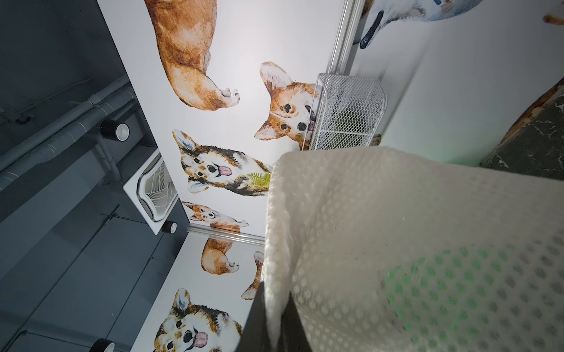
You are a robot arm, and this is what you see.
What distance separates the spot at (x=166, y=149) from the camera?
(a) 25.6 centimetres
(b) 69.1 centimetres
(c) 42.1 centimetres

(b)

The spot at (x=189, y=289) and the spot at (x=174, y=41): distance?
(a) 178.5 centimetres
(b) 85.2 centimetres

(b)

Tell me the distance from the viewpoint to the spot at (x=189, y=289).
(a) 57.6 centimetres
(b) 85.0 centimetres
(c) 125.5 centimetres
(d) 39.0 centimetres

(b)

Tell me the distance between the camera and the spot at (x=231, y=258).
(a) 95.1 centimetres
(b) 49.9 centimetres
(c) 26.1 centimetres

(a)

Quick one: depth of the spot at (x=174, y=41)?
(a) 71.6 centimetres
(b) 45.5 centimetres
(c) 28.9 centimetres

(b)

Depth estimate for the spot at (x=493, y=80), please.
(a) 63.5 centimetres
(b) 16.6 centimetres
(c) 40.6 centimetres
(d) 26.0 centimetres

(c)

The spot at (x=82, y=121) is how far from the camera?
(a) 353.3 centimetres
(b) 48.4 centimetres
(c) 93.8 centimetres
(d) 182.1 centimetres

(d)

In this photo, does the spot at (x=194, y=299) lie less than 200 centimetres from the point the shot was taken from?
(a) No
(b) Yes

(b)

